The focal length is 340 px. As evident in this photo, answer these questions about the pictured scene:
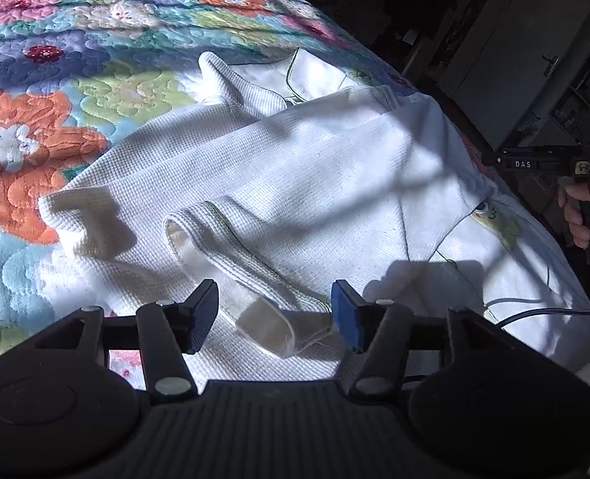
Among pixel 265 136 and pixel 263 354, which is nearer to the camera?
pixel 263 354

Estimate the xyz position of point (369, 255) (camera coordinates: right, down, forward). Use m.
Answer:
(0.060, 0.013, 0.273)

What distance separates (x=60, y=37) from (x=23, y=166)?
234 mm

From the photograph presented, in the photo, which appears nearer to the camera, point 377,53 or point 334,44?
point 334,44

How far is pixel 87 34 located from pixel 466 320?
18.57 inches

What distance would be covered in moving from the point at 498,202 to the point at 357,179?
26.1 centimetres

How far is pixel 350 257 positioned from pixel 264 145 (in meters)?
0.124

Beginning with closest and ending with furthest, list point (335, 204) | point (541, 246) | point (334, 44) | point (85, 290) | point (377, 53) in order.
point (85, 290) < point (335, 204) < point (541, 246) < point (334, 44) < point (377, 53)

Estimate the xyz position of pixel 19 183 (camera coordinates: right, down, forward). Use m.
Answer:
(-0.195, -0.035, 0.183)

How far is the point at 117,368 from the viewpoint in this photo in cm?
15.3

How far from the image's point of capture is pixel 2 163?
181 mm

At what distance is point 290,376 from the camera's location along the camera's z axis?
0.619 feet

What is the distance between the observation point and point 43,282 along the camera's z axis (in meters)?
0.161

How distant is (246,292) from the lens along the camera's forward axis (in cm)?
19.8

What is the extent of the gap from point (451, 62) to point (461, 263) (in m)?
3.185

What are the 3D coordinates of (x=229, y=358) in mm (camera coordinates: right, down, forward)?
(-35, 68, 182)

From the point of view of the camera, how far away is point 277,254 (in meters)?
0.240

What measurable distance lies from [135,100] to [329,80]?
0.772 ft

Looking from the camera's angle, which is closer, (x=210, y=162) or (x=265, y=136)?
(x=210, y=162)

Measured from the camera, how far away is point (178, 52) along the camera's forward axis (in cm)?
35.9

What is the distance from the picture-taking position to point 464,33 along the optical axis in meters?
2.441

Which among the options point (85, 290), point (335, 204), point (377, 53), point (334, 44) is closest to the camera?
point (85, 290)

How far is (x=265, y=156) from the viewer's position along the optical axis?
29.2 cm
